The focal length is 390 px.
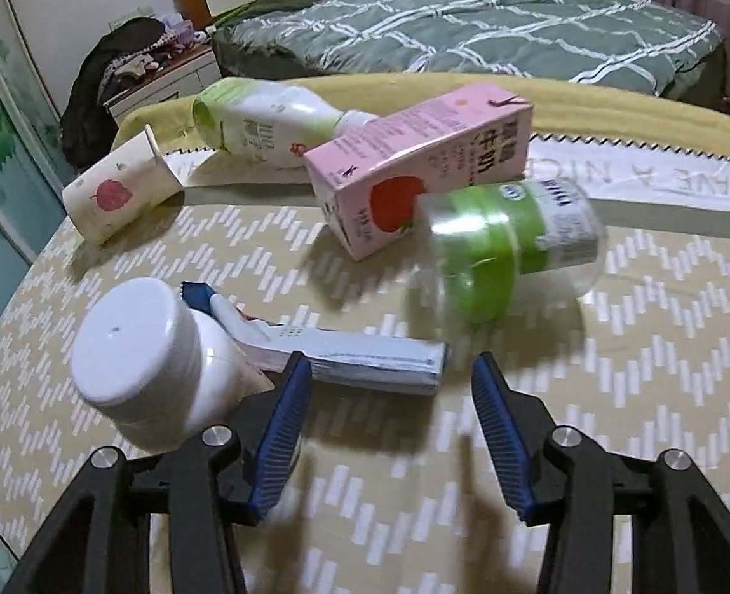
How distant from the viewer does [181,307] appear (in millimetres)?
93

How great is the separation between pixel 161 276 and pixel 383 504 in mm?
188

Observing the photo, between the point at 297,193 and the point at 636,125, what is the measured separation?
0.251m

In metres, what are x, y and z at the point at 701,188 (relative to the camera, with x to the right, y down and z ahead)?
(0.223, -0.067, 0.179)

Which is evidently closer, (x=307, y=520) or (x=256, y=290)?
(x=307, y=520)

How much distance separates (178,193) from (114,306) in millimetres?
217

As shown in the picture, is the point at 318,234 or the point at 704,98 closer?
the point at 318,234

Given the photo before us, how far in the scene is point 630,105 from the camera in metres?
0.221

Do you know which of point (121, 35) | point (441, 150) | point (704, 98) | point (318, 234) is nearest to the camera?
point (441, 150)

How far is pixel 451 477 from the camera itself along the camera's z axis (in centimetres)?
13.3

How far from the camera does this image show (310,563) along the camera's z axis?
0.400ft

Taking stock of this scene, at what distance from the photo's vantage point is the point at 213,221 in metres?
0.248

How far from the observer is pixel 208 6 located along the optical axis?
5.239 feet

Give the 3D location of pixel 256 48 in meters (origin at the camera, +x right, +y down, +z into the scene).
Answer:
(-0.424, -0.919, 1.214)

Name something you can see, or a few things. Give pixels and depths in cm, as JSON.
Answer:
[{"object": "white bottle", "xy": [158, 364], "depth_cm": 8.2}, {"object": "flattened blue tube", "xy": [342, 352], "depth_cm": 13.9}, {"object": "table", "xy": [678, 295], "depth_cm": 15.3}]

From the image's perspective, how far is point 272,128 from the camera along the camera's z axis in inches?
9.11

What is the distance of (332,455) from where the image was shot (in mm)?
147

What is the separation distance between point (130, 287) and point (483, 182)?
0.182m
